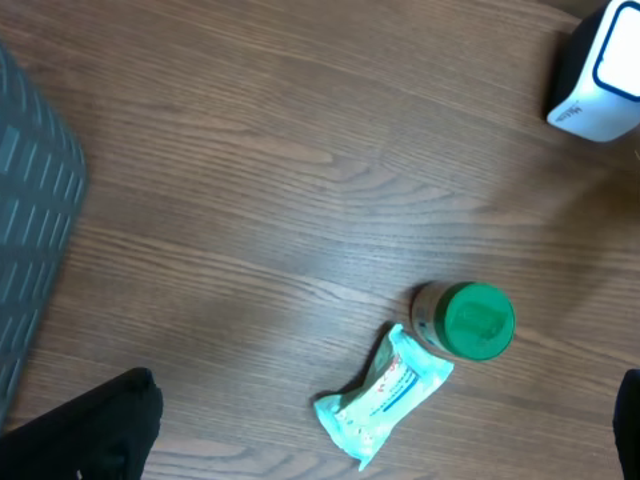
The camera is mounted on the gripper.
Q1. I need the approach-axis distance from the fingertips to the dark ribbed bin at pixel (15, 184). Tell me briefly.
A1. Looks like 16.9 centimeters.

Q2. How far should you strafe to line up with the dark ribbed bin at pixel (15, 184)? Tell me briefly.
A2. Around 20.9 centimeters left.

